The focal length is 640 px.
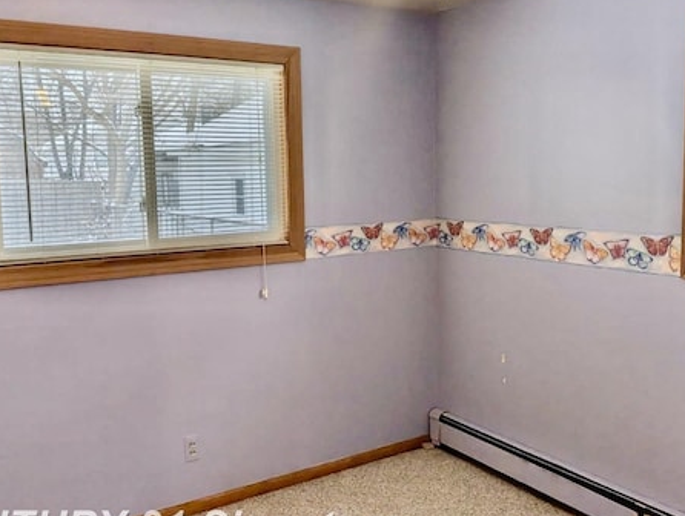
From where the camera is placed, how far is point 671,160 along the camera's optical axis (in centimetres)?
234

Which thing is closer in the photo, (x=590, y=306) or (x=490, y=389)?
(x=590, y=306)

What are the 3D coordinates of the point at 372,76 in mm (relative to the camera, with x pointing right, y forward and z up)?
(151, 3162, 915)

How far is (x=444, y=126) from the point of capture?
3.34 metres

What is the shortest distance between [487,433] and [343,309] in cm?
96

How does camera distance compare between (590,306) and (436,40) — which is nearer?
(590,306)

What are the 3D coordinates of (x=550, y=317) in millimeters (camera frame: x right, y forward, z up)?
(939, 2873, -265)

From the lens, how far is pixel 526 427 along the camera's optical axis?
306 cm

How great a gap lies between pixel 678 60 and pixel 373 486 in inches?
89.0

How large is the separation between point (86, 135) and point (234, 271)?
2.76ft

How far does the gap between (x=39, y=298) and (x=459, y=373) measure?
207cm

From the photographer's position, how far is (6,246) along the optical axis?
245cm

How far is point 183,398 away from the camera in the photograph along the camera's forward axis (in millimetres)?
2819

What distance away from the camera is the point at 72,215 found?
2.56m

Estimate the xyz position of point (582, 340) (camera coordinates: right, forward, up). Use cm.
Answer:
(103, 274, -35)

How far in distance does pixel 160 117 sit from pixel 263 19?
652 millimetres

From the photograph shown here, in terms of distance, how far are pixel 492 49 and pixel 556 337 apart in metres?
1.39

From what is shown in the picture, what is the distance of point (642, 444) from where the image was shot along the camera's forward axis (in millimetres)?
2548

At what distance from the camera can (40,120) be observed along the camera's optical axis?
2.45 m

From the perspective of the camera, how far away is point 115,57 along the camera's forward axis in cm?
256

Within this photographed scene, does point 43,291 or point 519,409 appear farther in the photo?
point 519,409
